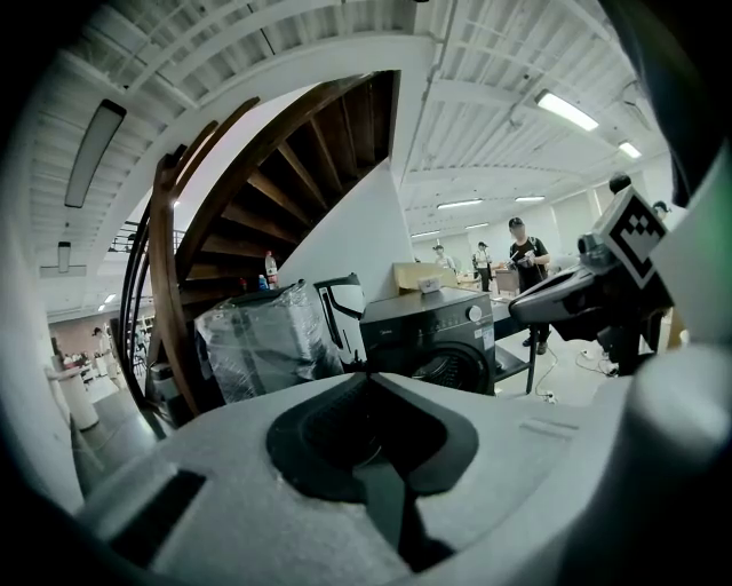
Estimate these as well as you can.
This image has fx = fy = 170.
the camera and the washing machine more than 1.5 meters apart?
No
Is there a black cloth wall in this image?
No
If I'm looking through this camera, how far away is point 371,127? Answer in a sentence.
Its depth is about 1.27 meters.
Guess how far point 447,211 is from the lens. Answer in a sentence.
It's about 4.22 meters away.
